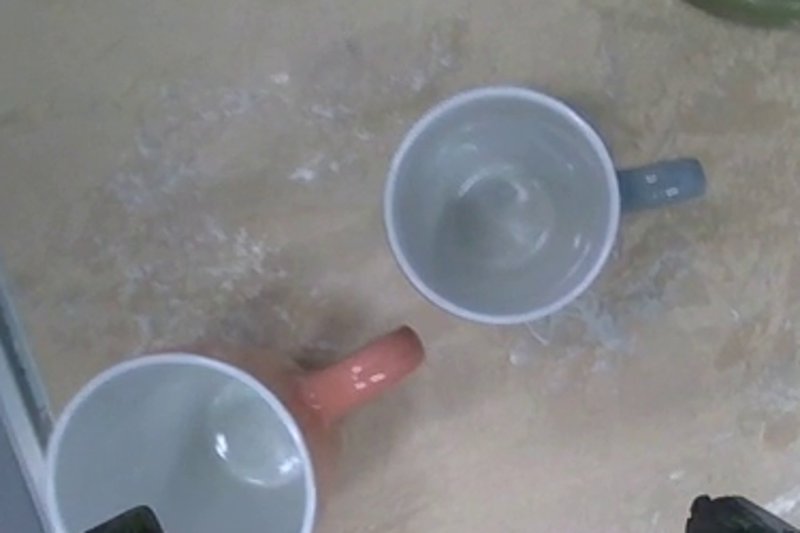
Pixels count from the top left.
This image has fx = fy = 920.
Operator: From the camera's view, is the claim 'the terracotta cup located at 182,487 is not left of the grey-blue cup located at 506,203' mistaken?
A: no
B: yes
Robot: B
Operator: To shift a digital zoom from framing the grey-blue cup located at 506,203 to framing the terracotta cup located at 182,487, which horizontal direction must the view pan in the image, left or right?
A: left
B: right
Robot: A
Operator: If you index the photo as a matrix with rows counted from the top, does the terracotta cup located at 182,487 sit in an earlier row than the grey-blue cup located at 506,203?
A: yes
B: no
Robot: B
